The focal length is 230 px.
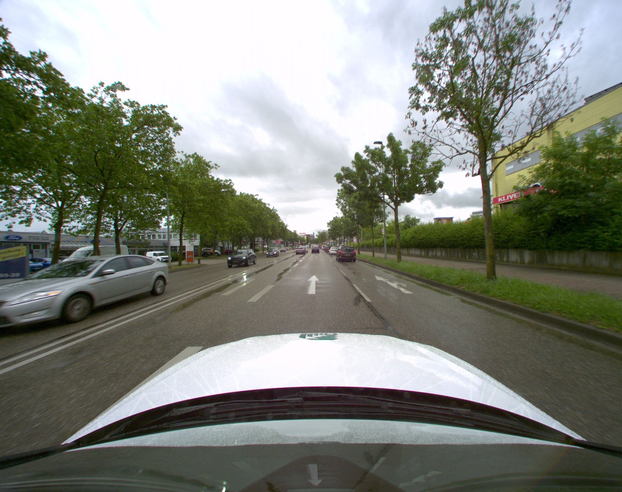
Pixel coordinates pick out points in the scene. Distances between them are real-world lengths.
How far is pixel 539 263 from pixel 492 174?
26.3 ft

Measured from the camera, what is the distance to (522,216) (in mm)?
11120

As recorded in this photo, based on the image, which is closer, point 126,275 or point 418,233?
point 126,275

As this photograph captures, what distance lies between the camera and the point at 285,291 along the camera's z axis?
26.9ft

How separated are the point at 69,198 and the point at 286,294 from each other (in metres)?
19.1

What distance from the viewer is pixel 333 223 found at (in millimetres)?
49462

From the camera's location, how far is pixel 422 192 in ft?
61.5

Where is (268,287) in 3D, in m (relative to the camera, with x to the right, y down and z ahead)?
(-1.84, 1.64, 9.07)

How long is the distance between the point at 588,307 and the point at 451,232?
1574 cm

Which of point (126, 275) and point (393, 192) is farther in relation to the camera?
point (393, 192)

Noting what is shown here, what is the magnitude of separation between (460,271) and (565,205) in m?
5.10

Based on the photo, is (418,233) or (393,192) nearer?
(393,192)

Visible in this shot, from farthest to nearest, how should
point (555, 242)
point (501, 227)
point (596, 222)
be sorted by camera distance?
point (501, 227), point (555, 242), point (596, 222)

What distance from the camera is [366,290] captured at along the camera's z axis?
8224mm

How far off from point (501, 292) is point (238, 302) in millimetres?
7277

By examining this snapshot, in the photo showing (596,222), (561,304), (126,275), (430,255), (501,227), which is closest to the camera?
(561,304)

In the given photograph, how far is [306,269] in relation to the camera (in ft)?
52.2

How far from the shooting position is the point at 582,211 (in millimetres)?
9974

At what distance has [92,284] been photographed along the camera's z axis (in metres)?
5.64

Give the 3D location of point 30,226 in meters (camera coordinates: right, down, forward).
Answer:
(-22.69, -1.42, 18.56)

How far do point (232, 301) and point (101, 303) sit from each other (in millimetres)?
3043

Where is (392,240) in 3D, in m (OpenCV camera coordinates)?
(11.39, -0.57, 34.25)

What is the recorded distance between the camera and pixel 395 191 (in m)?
16.1
